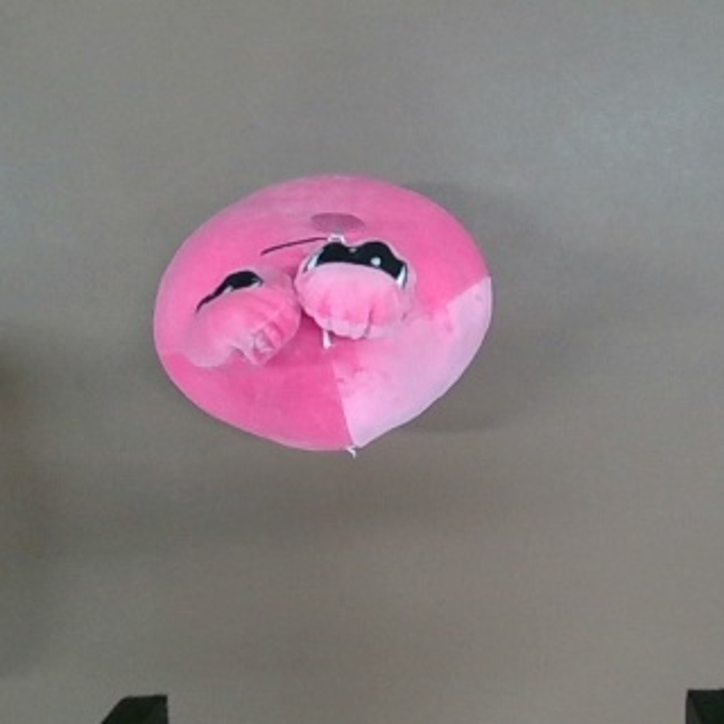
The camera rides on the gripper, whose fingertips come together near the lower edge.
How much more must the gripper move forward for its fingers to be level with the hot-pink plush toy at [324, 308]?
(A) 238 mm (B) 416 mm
(A)
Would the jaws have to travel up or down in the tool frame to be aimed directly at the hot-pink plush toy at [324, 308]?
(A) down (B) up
(B)
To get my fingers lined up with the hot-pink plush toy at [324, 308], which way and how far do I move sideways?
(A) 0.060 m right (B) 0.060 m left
(B)
